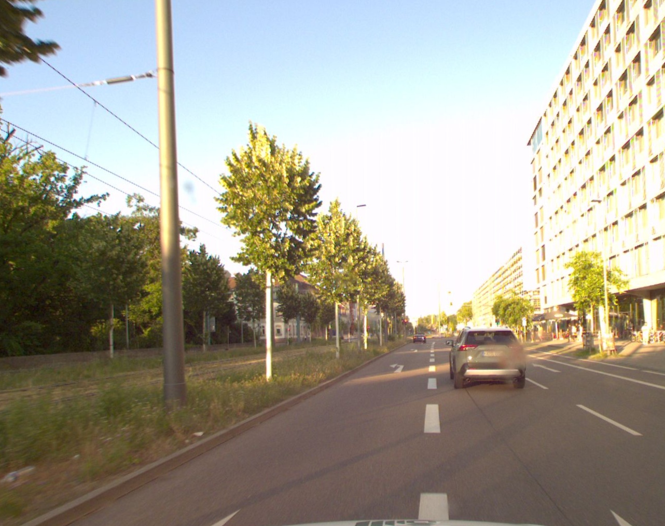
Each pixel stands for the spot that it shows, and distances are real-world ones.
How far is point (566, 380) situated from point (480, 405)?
5.87 metres

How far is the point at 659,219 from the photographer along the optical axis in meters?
33.9

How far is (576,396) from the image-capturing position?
10.4 m

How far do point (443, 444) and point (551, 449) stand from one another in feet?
4.51

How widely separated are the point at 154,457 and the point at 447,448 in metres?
3.54

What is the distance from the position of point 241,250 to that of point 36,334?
30612mm

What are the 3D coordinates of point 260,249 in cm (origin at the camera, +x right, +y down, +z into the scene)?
(-182, -29, 1376)

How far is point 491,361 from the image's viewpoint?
11554mm

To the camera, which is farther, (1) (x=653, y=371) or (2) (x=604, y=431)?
(1) (x=653, y=371)

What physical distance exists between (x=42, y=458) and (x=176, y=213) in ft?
14.4

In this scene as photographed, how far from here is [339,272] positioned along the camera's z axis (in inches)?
900

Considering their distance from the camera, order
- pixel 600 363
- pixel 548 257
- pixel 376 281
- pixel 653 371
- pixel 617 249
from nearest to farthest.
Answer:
1. pixel 653 371
2. pixel 600 363
3. pixel 376 281
4. pixel 617 249
5. pixel 548 257

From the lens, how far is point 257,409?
363 inches

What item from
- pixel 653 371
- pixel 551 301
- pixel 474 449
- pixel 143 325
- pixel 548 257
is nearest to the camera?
pixel 474 449

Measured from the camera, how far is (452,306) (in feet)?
251

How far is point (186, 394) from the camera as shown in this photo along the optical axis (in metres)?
8.67

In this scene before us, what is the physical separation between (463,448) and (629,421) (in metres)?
3.56

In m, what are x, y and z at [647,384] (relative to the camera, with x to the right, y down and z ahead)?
(8.55, 3.21, 12.50)

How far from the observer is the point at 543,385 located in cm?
1296

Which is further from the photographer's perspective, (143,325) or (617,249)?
(143,325)

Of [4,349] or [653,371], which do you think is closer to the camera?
[653,371]

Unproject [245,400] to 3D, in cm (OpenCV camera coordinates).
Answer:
(-156, 248, 918)

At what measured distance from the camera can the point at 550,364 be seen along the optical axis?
20.4m
